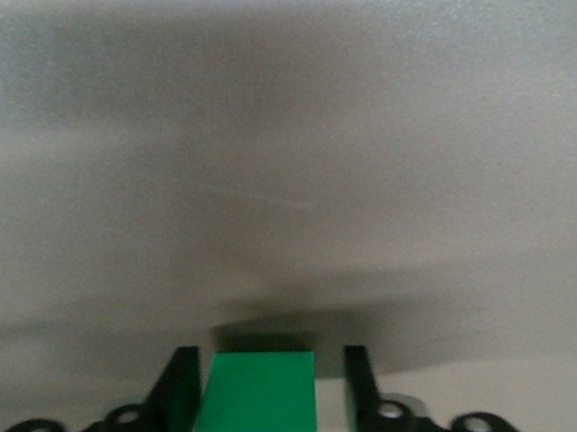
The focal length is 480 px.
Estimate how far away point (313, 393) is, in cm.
14.5
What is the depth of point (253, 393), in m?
0.146
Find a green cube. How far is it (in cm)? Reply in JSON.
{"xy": [259, 416], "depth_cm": 13.8}
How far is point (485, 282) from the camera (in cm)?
15.7
